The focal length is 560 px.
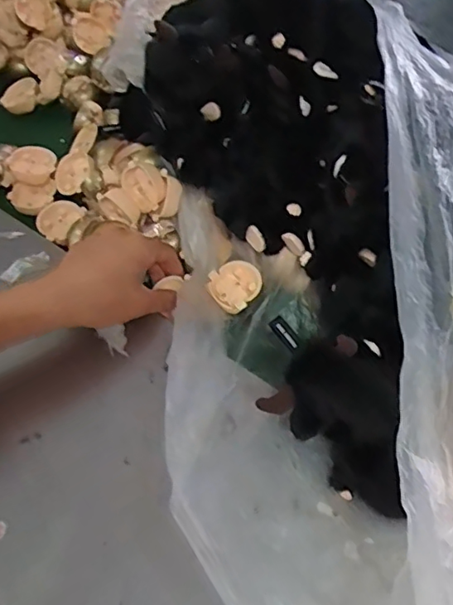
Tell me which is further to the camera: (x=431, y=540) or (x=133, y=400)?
(x=133, y=400)

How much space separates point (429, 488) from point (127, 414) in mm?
236

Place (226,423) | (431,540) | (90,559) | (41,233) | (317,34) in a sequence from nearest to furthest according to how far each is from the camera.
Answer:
(431,540) < (90,559) < (226,423) < (317,34) < (41,233)

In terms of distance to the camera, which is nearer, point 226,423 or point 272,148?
point 226,423

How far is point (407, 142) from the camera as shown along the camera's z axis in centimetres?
39.7

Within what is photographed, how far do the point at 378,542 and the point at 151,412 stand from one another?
0.191m

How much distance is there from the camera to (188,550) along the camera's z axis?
39.0 centimetres

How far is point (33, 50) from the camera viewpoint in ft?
2.275

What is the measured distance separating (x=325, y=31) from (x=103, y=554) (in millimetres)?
462

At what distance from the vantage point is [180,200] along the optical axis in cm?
55.1

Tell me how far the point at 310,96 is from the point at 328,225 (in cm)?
12.8

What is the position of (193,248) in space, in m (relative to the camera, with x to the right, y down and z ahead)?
(-0.032, -0.052, 0.533)

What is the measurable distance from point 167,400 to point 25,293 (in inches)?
5.34

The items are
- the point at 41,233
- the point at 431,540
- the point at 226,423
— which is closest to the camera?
the point at 431,540

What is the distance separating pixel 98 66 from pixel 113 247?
13.77 inches

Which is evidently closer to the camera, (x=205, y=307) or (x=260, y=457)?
(x=260, y=457)

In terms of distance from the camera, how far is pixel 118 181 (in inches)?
22.27

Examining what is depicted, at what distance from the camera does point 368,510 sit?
1.350ft

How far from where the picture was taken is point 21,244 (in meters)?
0.540

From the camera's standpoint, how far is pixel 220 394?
0.448 metres

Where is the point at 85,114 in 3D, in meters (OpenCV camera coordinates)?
(-0.162, -0.217, 0.636)

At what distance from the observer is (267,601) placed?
0.362 m

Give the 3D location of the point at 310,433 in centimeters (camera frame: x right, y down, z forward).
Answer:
(6.1, 9.5, 40.6)
